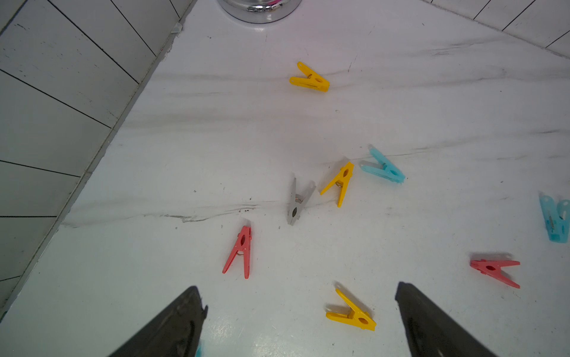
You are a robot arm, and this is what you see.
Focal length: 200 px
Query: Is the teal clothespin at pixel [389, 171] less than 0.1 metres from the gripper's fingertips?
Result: No.
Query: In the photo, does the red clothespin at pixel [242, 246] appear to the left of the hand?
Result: Yes.
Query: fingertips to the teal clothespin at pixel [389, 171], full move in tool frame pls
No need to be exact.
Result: Measured from the fingertips in the tool frame, the teal clothespin at pixel [389, 171] lies 13 centimetres to the right, 2 centimetres down and 17 centimetres forward.
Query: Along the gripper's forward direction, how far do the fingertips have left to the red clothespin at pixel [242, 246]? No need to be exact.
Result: Moving straight along its axis, the tool tip reaches the level of the red clothespin at pixel [242, 246] after 11 centimetres.
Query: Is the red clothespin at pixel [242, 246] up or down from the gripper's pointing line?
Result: In the end effector's frame, pointing straight at the red clothespin at pixel [242, 246] requires the gripper to move down.
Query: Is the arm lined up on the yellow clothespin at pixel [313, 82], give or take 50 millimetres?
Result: No.
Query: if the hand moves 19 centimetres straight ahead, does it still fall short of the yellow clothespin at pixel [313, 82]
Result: Yes.
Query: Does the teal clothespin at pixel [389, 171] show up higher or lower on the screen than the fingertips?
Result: In the picture, the teal clothespin at pixel [389, 171] appears higher than the fingertips.
